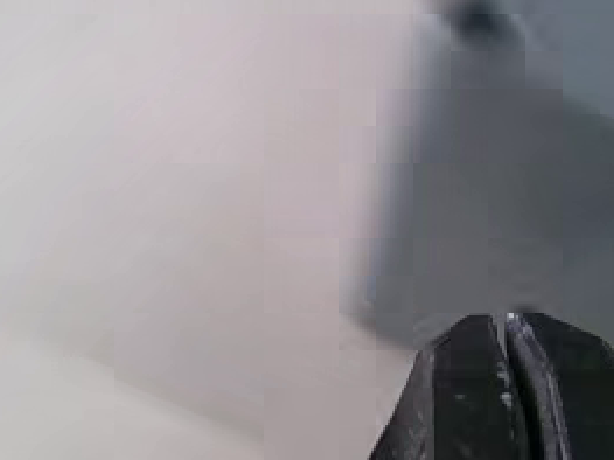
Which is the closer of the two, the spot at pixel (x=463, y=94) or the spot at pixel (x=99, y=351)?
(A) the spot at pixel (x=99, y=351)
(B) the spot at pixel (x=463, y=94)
B
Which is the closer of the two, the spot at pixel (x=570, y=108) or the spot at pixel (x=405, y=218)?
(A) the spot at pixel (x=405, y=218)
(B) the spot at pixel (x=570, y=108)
B
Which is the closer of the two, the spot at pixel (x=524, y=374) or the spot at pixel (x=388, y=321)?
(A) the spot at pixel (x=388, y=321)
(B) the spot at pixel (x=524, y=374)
B
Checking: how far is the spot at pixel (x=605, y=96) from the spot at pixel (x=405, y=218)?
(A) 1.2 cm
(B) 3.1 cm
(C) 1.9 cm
B
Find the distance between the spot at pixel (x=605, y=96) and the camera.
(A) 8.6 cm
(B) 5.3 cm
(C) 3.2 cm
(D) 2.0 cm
A
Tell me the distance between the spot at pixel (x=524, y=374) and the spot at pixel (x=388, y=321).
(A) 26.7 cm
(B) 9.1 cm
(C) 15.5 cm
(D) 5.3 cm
D
